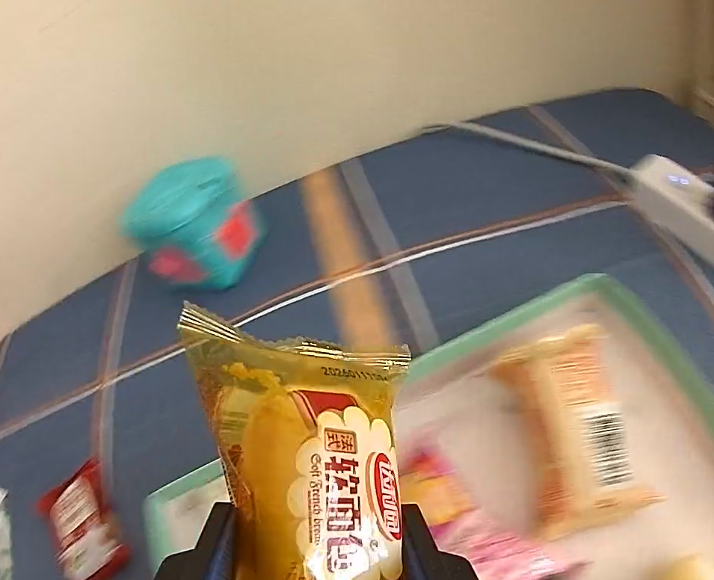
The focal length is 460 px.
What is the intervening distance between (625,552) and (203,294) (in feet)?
1.143

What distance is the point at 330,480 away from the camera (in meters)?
0.092

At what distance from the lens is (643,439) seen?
202 millimetres

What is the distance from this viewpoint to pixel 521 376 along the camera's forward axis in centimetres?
20.9

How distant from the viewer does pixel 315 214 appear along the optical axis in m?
0.391

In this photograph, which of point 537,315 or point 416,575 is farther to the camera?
point 537,315

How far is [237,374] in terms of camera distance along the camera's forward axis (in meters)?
0.108

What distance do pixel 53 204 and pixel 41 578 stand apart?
34.5 centimetres

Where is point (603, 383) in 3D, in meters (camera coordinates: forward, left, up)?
(0.192, -0.117, -0.037)

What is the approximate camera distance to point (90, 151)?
365mm

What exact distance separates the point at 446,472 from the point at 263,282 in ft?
0.721

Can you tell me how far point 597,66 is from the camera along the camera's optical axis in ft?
1.411

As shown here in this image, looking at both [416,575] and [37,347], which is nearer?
[416,575]

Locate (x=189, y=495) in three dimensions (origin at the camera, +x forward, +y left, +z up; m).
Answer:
(0.236, 0.098, -0.118)

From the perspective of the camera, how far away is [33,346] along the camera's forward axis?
1.349 ft

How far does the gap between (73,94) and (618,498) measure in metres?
0.477

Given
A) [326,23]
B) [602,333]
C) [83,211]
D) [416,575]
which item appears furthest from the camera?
[83,211]
